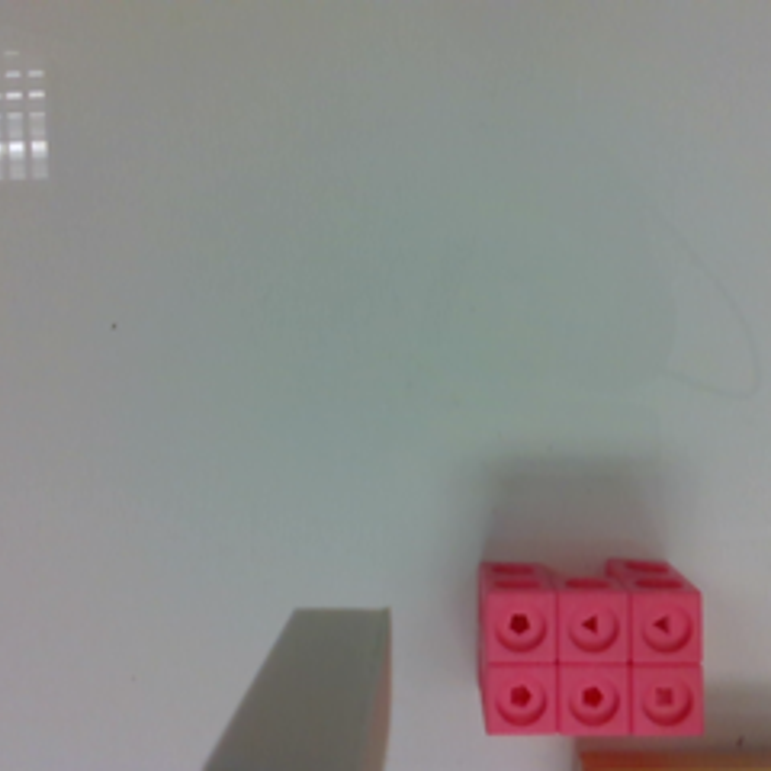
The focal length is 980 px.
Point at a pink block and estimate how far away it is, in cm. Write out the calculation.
Pixel: (666, 692)
Endpoints: (666, 666), (666, 734)
Apparent size = 734 - 666 = 68 px
Physical size ≈ 1.8 cm
Depth = focal length * physical size / apparent size = 980 * 1.8 / 68 = 25.9 cm
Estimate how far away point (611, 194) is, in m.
0.299
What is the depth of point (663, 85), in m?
0.298
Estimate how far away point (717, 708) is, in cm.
30.5
